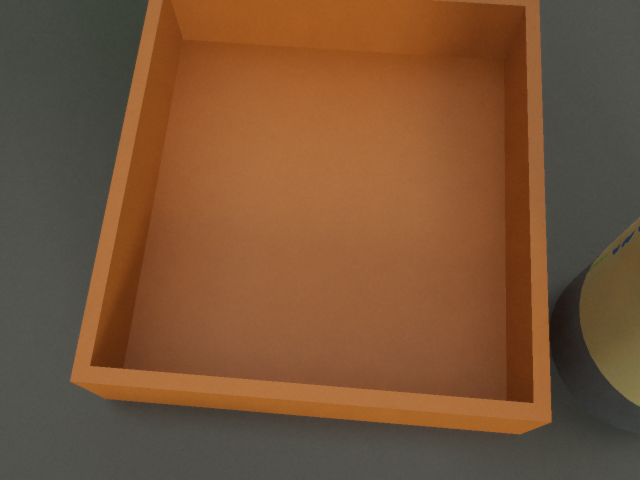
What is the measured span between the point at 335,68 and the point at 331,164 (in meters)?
0.054

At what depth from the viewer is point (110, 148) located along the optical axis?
34.6 centimetres

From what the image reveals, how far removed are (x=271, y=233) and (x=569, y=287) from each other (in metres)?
0.133

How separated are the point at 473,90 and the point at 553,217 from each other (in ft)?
0.244

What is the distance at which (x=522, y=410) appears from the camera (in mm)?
256

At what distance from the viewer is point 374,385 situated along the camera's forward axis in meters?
0.301

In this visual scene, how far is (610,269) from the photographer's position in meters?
0.247

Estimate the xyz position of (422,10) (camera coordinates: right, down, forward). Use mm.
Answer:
(47, -106, 327)

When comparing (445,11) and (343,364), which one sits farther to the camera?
(445,11)

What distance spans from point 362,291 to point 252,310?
0.049 m

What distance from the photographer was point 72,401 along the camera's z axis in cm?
30.3

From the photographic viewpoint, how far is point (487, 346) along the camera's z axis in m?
0.306

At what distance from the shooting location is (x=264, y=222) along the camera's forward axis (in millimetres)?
328

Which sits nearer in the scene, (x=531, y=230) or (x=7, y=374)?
(x=531, y=230)

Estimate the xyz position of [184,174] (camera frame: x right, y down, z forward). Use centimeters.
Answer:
(-6.4, -3.1, 33.7)

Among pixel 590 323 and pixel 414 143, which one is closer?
pixel 590 323

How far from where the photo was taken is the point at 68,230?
1.085ft
